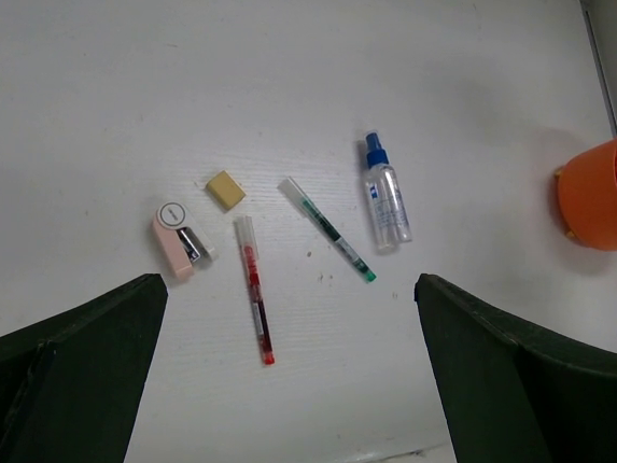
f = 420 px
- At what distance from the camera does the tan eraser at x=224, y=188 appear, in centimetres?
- 39.8 cm.
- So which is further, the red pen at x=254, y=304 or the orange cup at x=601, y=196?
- It's the orange cup.
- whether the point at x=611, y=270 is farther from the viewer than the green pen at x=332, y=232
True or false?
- True.
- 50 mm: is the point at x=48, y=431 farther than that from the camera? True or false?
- True.
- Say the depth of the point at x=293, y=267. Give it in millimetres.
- I'd say 419 mm.
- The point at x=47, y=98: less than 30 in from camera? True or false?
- True.
